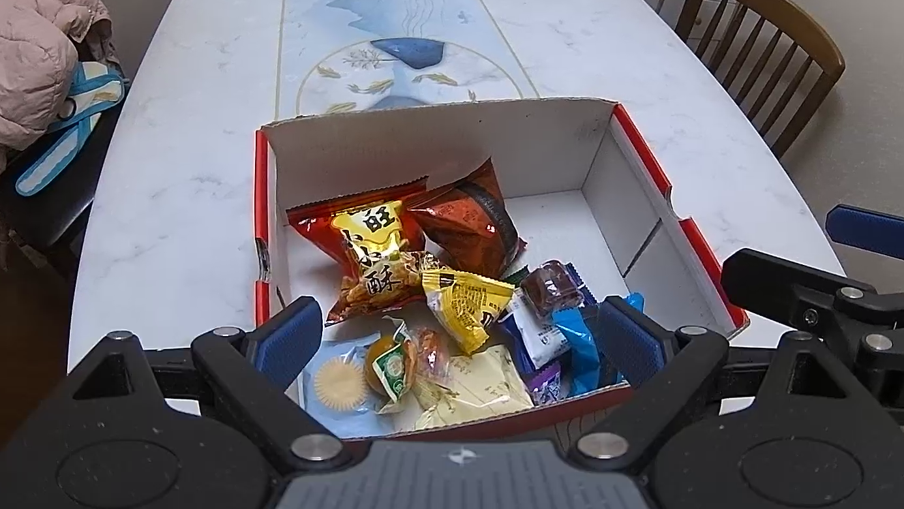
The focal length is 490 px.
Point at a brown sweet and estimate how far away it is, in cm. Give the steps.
Location: (550, 286)
Edge pixels: (531, 304), (577, 274)
Size in pixels = √((577 − 531)² + (304 − 274)²) = 55 px
Physical size ≈ 3.8 cm
Depth = focal length × physical size ÷ size in pixels = 490 × 3.8 ÷ 55 = 33.9 cm
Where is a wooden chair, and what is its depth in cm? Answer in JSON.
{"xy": [766, 52], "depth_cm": 102.0}
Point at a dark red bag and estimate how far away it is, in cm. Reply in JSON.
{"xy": [466, 218], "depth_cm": 33.5}
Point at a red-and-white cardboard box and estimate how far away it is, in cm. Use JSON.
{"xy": [439, 126], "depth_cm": 35.9}
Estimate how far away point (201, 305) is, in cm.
33.1
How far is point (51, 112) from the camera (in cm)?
71.6
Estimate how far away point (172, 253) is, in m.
0.356
